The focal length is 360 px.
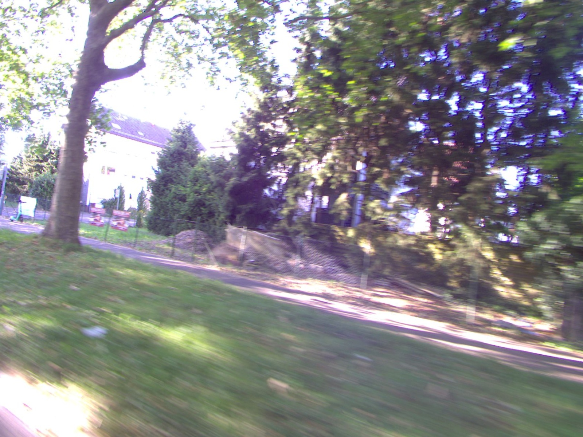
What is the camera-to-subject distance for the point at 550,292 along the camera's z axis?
30.5ft

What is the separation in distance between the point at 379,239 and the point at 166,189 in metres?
16.0

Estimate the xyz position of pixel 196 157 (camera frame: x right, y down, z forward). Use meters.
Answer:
(-6.87, -4.30, 25.89)

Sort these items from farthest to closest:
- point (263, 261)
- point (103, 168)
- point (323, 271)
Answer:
point (103, 168) > point (323, 271) > point (263, 261)

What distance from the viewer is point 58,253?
26.6 ft

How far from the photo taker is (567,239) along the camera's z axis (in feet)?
26.4

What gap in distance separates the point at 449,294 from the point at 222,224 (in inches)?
513

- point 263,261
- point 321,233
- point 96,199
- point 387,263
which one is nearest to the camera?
point 387,263

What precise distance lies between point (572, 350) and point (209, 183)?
1626 centimetres

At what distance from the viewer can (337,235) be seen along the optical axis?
52.0ft

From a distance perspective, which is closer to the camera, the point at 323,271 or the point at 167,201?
the point at 323,271

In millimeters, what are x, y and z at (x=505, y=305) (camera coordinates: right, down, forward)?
(6427, 2535, 11129)

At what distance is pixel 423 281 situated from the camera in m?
12.4

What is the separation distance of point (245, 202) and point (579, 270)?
13.7 metres

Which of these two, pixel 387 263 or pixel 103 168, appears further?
pixel 103 168

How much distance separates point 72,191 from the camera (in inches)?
351

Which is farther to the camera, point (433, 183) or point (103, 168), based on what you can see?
point (103, 168)

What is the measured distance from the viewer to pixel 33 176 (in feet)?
119

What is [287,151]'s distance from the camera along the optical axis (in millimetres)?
17304

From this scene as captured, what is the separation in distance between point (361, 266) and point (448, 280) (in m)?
3.18

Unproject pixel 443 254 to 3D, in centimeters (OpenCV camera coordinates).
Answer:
(501, 116, 1215)

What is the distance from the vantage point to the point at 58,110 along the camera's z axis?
14728mm

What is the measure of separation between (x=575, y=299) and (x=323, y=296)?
582cm
